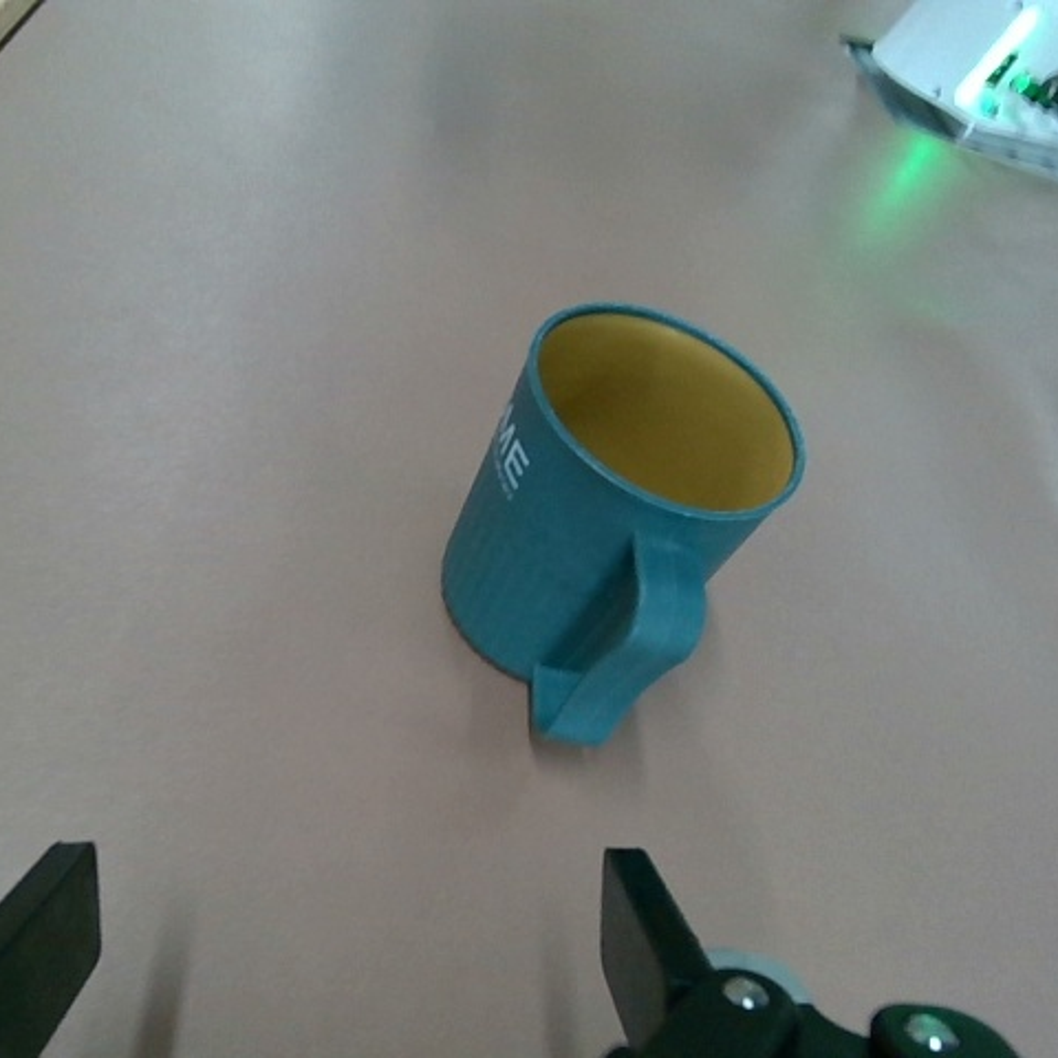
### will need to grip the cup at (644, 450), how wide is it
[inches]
3 in

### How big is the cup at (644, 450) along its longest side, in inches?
5 in

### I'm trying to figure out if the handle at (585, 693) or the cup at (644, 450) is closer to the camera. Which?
The handle

